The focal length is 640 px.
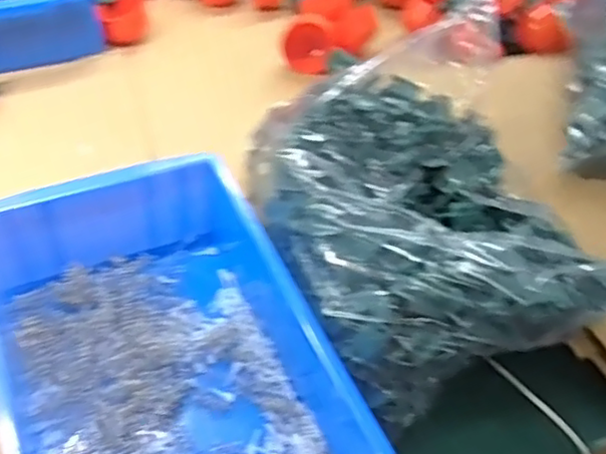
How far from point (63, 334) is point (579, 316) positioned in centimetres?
37.0

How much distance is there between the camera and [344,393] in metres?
0.386

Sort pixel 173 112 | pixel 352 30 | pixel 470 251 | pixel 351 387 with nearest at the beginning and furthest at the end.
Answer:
pixel 351 387, pixel 470 251, pixel 173 112, pixel 352 30

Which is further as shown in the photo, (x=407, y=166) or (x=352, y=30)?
(x=352, y=30)

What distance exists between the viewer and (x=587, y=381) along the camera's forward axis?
500 mm

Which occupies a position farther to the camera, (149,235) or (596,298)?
(149,235)

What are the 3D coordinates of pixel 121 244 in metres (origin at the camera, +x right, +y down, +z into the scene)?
(-0.153, 0.015, 0.523)

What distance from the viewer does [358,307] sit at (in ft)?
1.446

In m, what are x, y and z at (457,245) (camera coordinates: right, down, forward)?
(0.105, 0.015, 0.460)

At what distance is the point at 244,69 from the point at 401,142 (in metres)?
0.303

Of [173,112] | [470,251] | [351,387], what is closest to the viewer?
[351,387]

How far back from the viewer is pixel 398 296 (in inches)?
17.14

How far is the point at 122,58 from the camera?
0.782 m

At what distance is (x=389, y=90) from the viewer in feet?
1.921

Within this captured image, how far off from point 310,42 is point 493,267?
0.435m

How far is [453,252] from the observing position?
1.492 feet

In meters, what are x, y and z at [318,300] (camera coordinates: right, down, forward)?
(0.010, 0.053, 0.451)

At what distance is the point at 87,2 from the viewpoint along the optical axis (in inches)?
30.08

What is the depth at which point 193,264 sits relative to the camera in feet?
1.758

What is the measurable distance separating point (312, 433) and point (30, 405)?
0.200 metres

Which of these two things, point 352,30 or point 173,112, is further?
point 352,30

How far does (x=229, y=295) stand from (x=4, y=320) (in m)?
0.177

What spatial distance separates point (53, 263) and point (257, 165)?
0.196 meters
